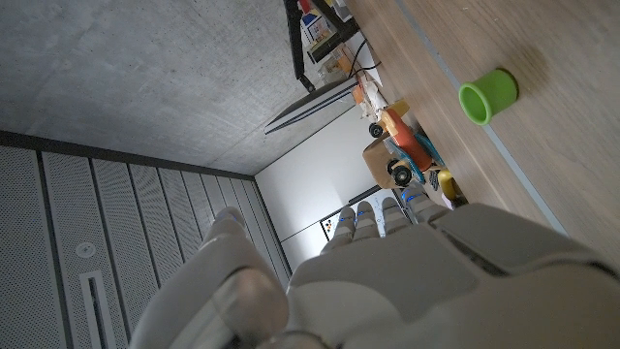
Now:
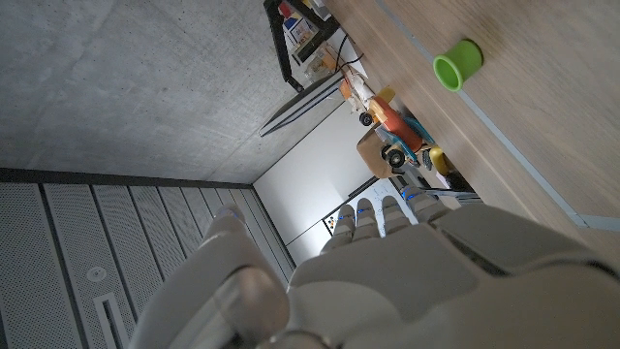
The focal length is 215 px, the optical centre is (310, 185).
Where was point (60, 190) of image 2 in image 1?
[58, 160]
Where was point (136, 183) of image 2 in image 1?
[136, 162]
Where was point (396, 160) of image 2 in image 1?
[402, 177]
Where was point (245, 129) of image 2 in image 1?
[252, 121]
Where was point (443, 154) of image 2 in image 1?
[452, 178]
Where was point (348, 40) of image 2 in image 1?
[366, 45]
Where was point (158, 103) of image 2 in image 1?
[165, 84]
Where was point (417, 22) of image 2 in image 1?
[445, 40]
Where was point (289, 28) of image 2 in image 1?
[307, 24]
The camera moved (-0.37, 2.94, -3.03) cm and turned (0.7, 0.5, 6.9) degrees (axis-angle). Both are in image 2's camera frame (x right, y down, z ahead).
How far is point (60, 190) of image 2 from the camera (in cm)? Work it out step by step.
Same point in image 1: (58, 160)
Lens distortion: small
Corrected for the turn = (58, 160) rotated by (-0.7, -0.5, -6.9) degrees = (53, 193)
Shift in x = 53 − 60 = -7 px, too small to triangulate
Depth ≈ 117.7 cm
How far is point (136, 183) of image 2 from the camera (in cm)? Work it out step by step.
Same point in image 1: (136, 162)
Lens distortion: small
Corrected for the turn = (136, 162) rotated by (-0.7, -0.5, -6.9) degrees = (132, 186)
Shift in x = 132 − 136 = -4 px, too small to triangulate
Depth ≈ 156.4 cm
